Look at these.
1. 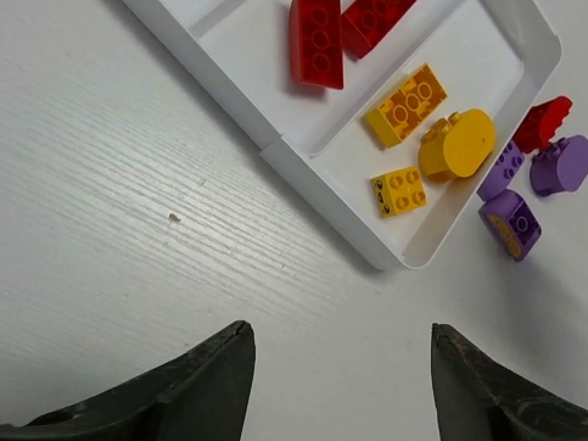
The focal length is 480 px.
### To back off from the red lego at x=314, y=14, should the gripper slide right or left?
Right

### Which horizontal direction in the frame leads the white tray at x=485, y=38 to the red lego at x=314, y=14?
Left

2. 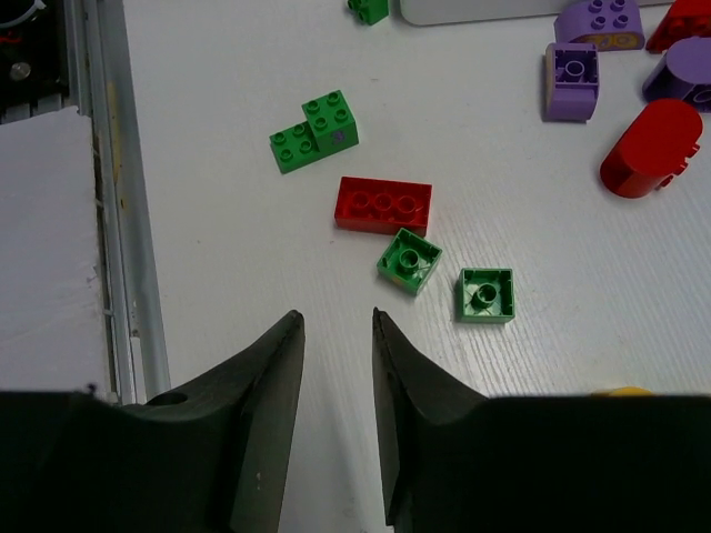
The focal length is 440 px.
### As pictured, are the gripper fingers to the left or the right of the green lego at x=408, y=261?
Left

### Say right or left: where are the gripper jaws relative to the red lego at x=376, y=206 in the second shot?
Left

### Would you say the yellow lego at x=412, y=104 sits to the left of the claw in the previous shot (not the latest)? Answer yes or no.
No

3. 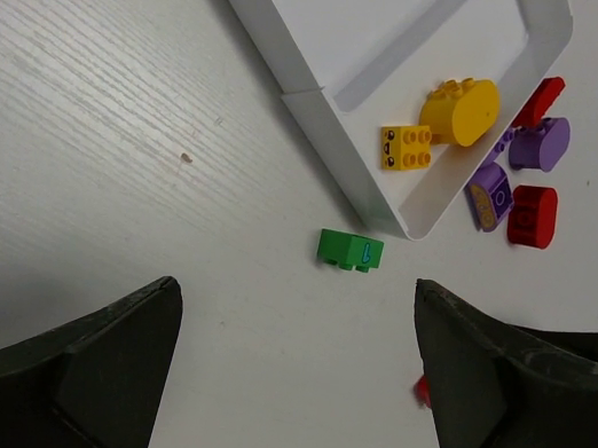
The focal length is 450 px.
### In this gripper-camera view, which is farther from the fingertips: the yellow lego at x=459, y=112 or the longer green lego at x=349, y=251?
The yellow lego

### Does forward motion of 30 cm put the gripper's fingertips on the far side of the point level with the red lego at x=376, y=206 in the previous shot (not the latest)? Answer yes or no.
Yes

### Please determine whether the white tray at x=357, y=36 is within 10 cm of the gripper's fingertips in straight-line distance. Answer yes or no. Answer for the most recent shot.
No

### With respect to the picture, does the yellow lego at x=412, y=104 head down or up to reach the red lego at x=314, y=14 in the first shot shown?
Up

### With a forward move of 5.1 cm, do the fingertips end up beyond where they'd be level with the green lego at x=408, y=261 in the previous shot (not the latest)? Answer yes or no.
No

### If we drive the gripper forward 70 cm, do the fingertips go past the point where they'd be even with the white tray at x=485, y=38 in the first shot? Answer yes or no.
Yes

